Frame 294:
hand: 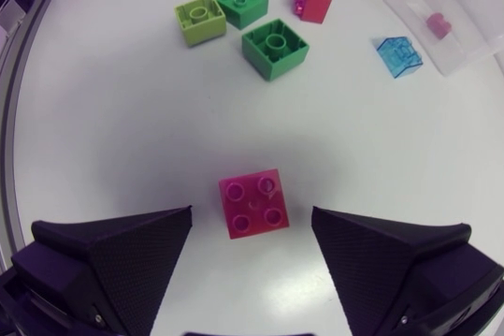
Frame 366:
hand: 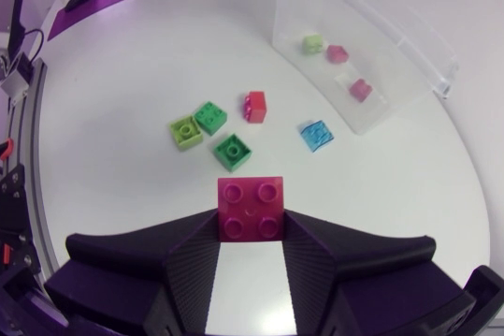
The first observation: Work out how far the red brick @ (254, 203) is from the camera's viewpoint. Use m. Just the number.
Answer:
0.107
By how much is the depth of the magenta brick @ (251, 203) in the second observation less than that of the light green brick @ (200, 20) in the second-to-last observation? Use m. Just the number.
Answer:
0.027
